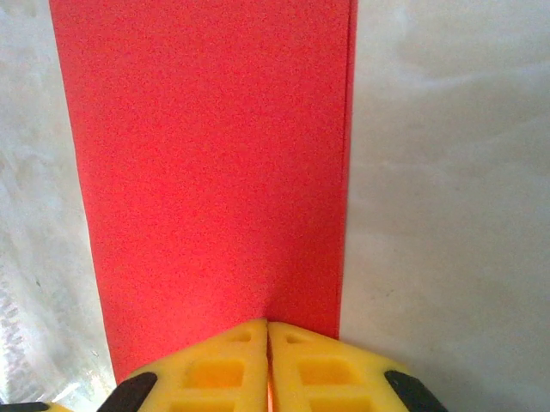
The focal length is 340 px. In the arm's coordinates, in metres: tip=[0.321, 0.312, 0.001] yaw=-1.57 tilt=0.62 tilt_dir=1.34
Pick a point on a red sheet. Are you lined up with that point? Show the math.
Red sheet: pixel (209, 105)
Going straight down, the gripper lands at: (277, 337)
Offset right in the image ≈ -0.018 m
Offset up in the image ≈ 0.061 m
Image right, in the arm's axes = (cos(yaw), sin(yaw)) = (cos(-1.57), sin(-1.57)) = (0.001, -1.000)
Image up, in the arm's axes = (-sin(yaw), cos(yaw)) = (1.000, 0.001)
Move = offset right × image right + offset up × image up = -0.018 × (0.001, -1.000) + 0.061 × (1.000, 0.001) = (0.061, 0.018) m
Target = tip + move = (0.321, 0.312) + (0.061, 0.018) = (0.382, 0.330) m
Distance to move = √(0.061² + 0.018²) = 0.064 m
Lined up (within 0.02 m)? 0.064 ≥ 0.02, so no
